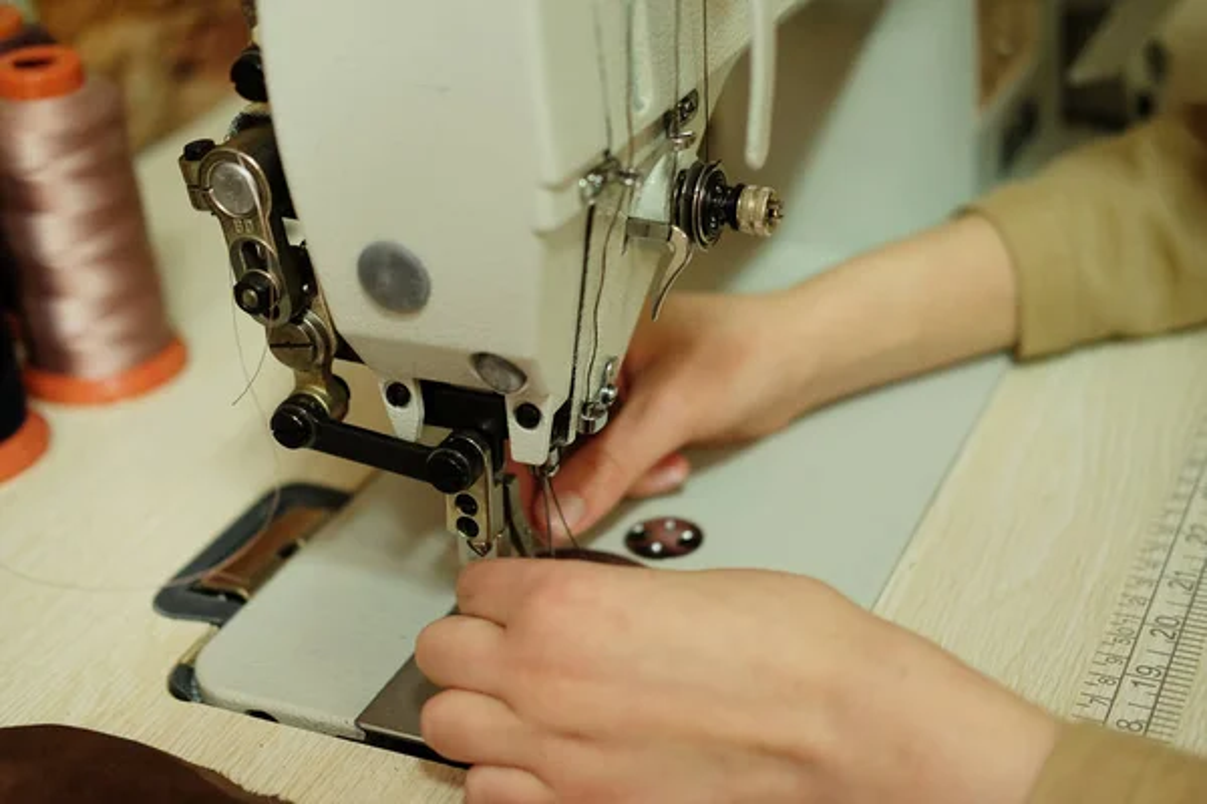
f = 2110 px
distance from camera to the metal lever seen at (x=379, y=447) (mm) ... 680
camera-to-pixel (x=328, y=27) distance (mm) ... 604
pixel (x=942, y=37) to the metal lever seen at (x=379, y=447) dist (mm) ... 349
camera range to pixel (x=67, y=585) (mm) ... 786
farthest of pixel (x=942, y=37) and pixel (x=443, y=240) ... pixel (x=942, y=37)
